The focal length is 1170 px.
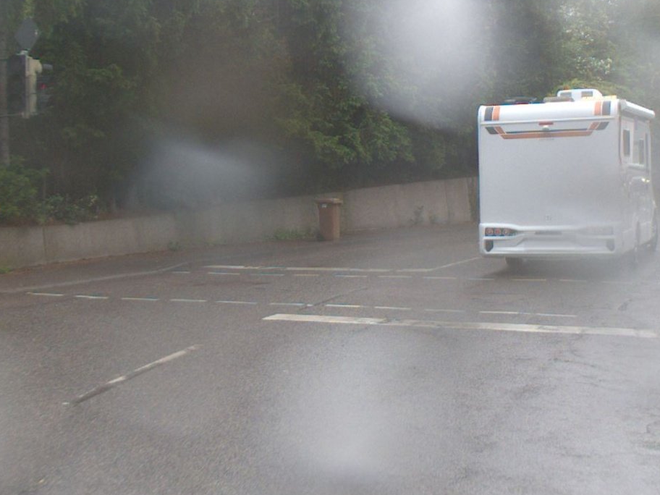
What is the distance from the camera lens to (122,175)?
73.0 feet

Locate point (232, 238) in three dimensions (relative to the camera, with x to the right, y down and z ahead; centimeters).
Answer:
(-215, -19, 2585)

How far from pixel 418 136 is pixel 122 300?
1843cm

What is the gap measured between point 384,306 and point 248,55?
33.2 feet

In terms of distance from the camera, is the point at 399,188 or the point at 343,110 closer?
the point at 343,110

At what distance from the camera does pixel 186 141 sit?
24.7m

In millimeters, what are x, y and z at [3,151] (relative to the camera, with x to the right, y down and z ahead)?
(-5557, -1561, 19991)

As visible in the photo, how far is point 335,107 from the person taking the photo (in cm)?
2864

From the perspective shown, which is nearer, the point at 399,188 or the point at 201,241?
the point at 201,241

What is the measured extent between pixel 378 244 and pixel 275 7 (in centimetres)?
628

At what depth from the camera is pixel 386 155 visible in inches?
1191

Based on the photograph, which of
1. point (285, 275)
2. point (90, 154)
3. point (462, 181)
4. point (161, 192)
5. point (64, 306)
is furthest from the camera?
point (462, 181)

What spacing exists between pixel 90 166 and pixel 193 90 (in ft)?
8.79

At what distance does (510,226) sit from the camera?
17989 mm

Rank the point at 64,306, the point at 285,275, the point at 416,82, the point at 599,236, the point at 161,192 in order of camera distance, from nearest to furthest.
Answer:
1. the point at 64,306
2. the point at 599,236
3. the point at 285,275
4. the point at 161,192
5. the point at 416,82

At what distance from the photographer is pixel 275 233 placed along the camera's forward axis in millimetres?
27458

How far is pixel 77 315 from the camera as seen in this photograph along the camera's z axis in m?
13.3

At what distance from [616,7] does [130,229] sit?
115ft

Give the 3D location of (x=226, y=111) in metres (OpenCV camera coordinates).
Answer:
(-2.42, -3.03, 27.32)

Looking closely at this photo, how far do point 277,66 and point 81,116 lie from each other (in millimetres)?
5620

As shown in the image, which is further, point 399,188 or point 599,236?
point 399,188

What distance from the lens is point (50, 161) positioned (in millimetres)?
20828

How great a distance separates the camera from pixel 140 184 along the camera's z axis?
77.4 ft
